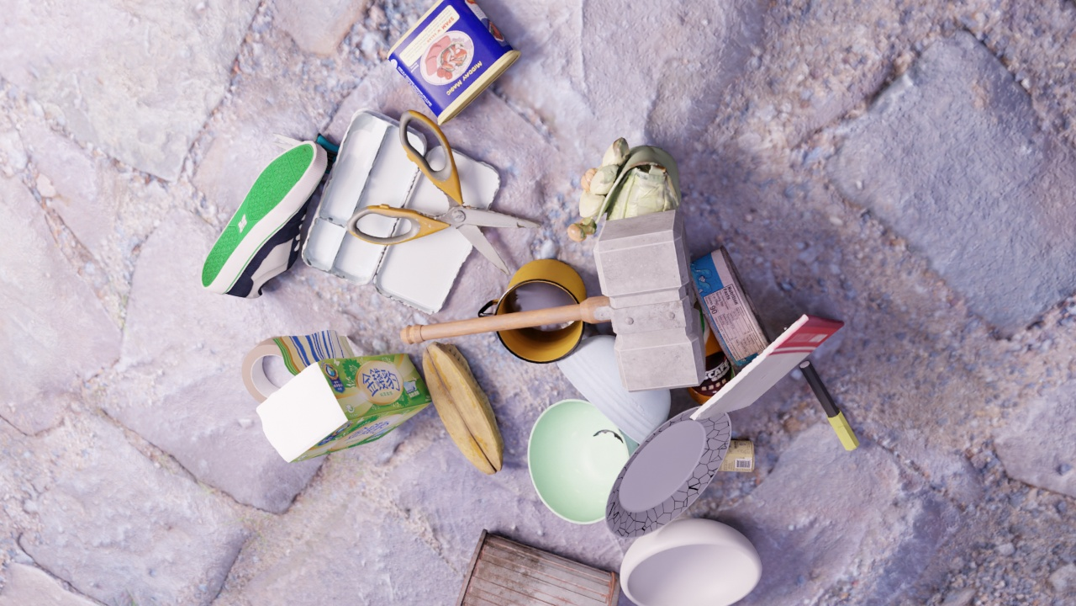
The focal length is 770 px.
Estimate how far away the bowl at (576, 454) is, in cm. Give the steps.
Edges: (597, 409), (551, 511)
True span parallel to the image plane: about 13.9 cm
Apparent span = sqrt((597 - 551)^2 + (511 - 409)^2) = 112 px
Depth = focal length * true span / apparent span = 770 * 13.9 / 112 = 95.6 cm
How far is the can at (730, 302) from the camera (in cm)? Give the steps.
Edges: (703, 255), (752, 360)
True span parallel to the image plane: about 12.7 cm
Apparent span = sqrt((752 - 703)^2 + (360 - 255)^2) = 116 px
Depth = focal length * true span / apparent span = 770 * 12.7 / 116 = 84.3 cm
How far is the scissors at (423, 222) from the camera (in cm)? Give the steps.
Edges: (371, 205), (506, 273)
True span parallel to the image plane: about 17.3 cm
Apparent span = sqrt((506 - 371)^2 + (273 - 205)^2) = 151 px
Depth = focal length * true span / apparent span = 770 * 17.3 / 151 = 88.2 cm
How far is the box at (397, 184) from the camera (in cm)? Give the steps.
Edges: (435, 133), (373, 285)
True span parallel to the image plane: about 19.4 cm
Apparent span = sqrt((435 - 373)^2 + (285 - 133)^2) = 164 px
Depth = focal length * true span / apparent span = 770 * 19.4 / 164 = 91.1 cm
